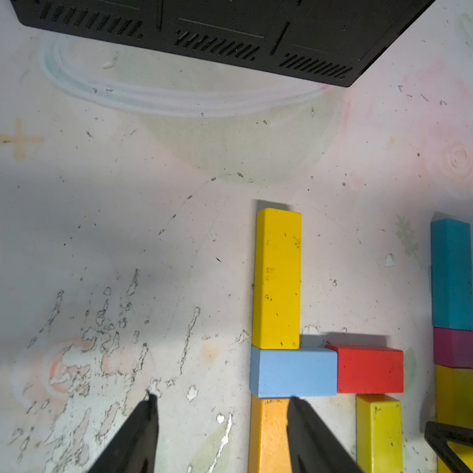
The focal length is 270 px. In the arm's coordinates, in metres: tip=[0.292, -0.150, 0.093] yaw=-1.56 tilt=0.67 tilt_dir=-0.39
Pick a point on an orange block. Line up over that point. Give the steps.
Orange block: pixel (267, 434)
Spot straight below the gripper: (185, 347)
Gap right in the image ≈ 0.050 m
Gap up in the image ≈ -0.051 m
Image right, in the arm's axes = (cos(yaw), sin(yaw)) = (cos(-1.56), sin(-1.56)) = (0.011, -1.000)
Image up, in the arm's axes = (-sin(yaw), cos(yaw)) = (1.000, 0.011)
Move = gap right × image right + gap up × image up = 0.050 × (0.011, -1.000) + (-0.051) × (1.000, 0.011) = (-0.050, -0.051) m
Goal = tip + move = (0.292, -0.150) + (-0.050, -0.051) = (0.242, -0.201) m
Distance to move = √((-0.050)² + (-0.051)²) = 0.071 m
Lined up before the move (within 0.02 m)? 0.071 ≥ 0.02, so no
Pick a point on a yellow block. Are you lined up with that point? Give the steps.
Yellow block: pixel (277, 279)
Spot straight below the gripper: (185, 347)
Gap right in the image ≈ 0.059 m
Gap up in the image ≈ 0.042 m
Image right, in the arm's axes = (cos(yaw), sin(yaw)) = (cos(-1.56), sin(-1.56)) = (0.011, -1.000)
Image up, in the arm's axes = (-sin(yaw), cos(yaw)) = (1.000, 0.011)
Move = gap right × image right + gap up × image up = 0.059 × (0.011, -1.000) + 0.042 × (1.000, 0.011) = (0.043, -0.059) m
Goal = tip + move = (0.292, -0.150) + (0.043, -0.059) = (0.335, -0.209) m
Distance to move = √(0.043² + (-0.059)²) = 0.073 m
Lined up (within 0.02 m)? 0.073 ≥ 0.02, so no
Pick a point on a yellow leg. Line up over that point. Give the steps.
Yellow leg: pixel (377, 429)
Spot straight below the gripper: (185, 347)
Gap right in the image ≈ 0.137 m
Gap up in the image ≈ -0.058 m
Image right, in the arm's axes = (cos(yaw), sin(yaw)) = (cos(-1.56), sin(-1.56)) = (0.011, -1.000)
Image up, in the arm's axes = (-sin(yaw), cos(yaw)) = (1.000, 0.011)
Move = gap right × image right + gap up × image up = 0.137 × (0.011, -1.000) + (-0.058) × (1.000, 0.011) = (-0.056, -0.138) m
Goal = tip + move = (0.292, -0.150) + (-0.056, -0.138) = (0.236, -0.288) m
Distance to move = √((-0.056)² + (-0.138)²) = 0.149 m
Lined up before the move (within 0.02 m)? 0.149 ≥ 0.02, so no
